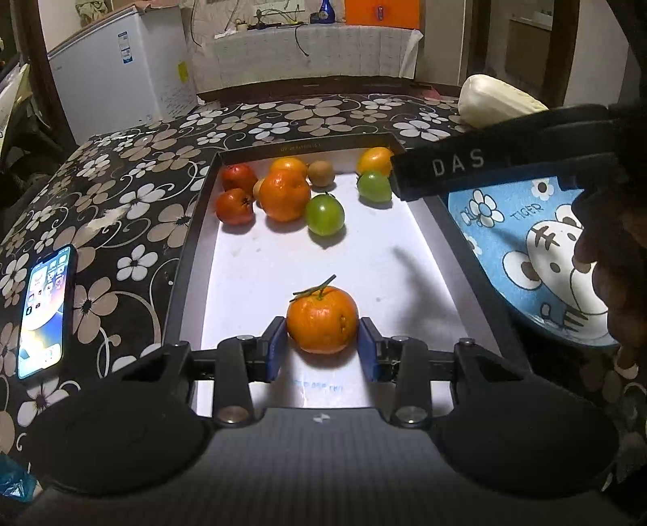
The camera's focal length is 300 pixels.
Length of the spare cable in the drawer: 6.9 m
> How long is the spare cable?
The spare cable is 6.9 m long.
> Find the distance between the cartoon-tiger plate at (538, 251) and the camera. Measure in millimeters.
The camera is 209 millimetres from the cartoon-tiger plate at (538, 251).
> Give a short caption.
A black gripper reaches into a tray of small fruits on a floral tablecloth.
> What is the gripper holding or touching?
Possibly the orange fruit between its jaws
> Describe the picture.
A black gripper's jaws are around an orange fruit in a white-floored tray with other round fruits, with a phone and a blue cartoon-tiger plate nearby on a floral tablecloth.
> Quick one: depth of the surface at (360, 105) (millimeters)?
Somewhere near 450 millimetres.
